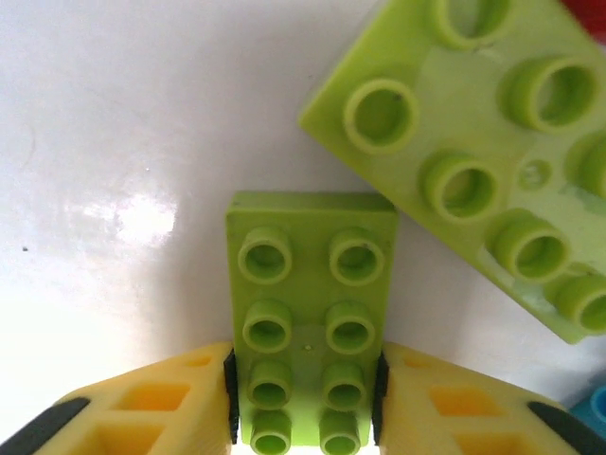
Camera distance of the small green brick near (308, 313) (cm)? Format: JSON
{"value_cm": 7.6}

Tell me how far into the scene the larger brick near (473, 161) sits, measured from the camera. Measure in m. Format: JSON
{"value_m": 0.051}

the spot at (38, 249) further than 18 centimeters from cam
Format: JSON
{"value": false}

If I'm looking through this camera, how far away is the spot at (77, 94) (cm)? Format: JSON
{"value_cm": 6.7}

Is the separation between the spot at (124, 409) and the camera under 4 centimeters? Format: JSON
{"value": false}

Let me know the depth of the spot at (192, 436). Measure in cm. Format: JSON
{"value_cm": 5.6}

